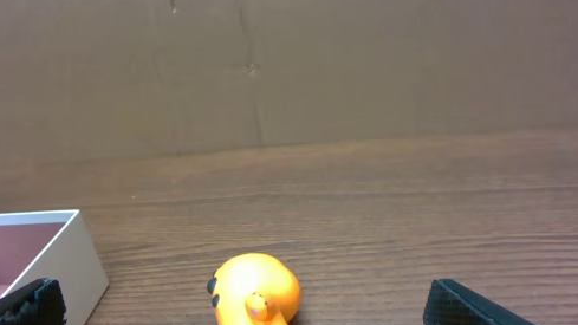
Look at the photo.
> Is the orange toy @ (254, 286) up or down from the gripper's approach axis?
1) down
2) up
1)
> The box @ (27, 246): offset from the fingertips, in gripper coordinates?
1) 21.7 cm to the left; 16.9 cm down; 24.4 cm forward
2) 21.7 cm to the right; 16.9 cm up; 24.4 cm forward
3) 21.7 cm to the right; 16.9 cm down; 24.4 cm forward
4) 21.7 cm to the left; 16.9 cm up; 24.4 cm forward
1)
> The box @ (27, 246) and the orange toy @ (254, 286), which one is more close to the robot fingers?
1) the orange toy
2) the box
1)
